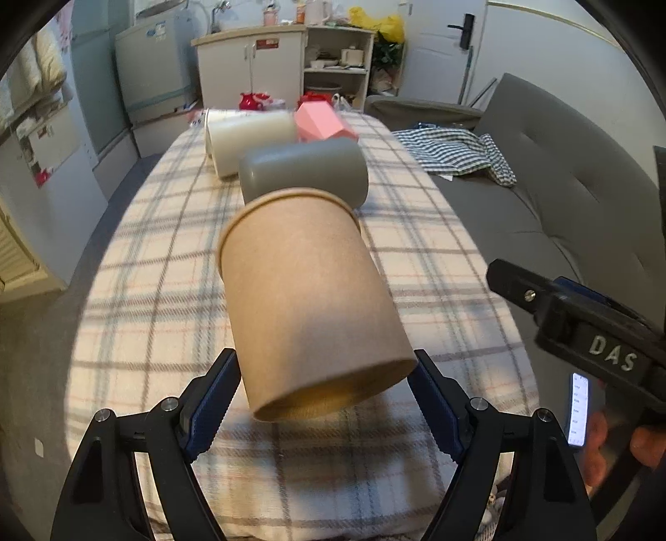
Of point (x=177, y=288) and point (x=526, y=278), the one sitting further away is point (x=177, y=288).
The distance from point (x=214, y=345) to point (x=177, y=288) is 6.4 centimetres.
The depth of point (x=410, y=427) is 13.6 centimetres.
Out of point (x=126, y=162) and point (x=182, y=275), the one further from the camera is point (x=126, y=162).
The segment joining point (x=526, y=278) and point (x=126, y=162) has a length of 207.5 centimetres.
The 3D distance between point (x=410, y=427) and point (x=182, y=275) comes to 20.8 centimetres.
